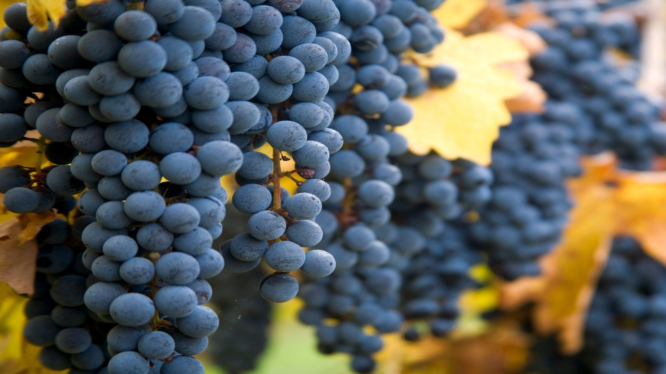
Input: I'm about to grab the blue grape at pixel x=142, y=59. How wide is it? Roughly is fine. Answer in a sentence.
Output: I'd say 1 cm.
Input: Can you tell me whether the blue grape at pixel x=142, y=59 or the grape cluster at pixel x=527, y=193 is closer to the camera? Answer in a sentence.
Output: I'd say the blue grape.
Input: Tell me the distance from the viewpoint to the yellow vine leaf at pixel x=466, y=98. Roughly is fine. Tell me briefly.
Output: 34 cm.
